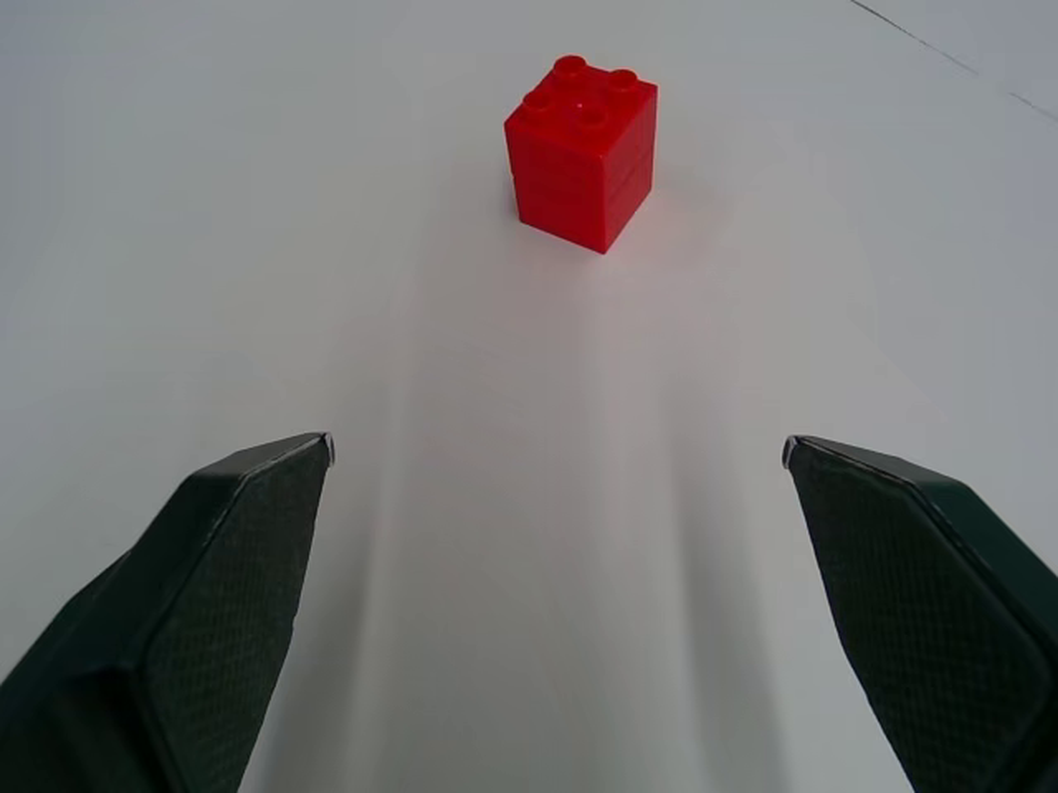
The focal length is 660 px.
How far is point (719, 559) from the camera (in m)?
0.15
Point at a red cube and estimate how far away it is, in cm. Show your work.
Pixel: (582, 149)
Edges: (547, 232), (611, 71)
Span in the image = √((611 − 547)² + (232 − 71)²) = 173 px
Real span ≈ 4.8 cm
Depth = focal length × real span ÷ span in the image = 660 × 4.8 ÷ 173 = 18.3 cm
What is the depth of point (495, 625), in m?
0.15
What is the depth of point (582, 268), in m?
0.20
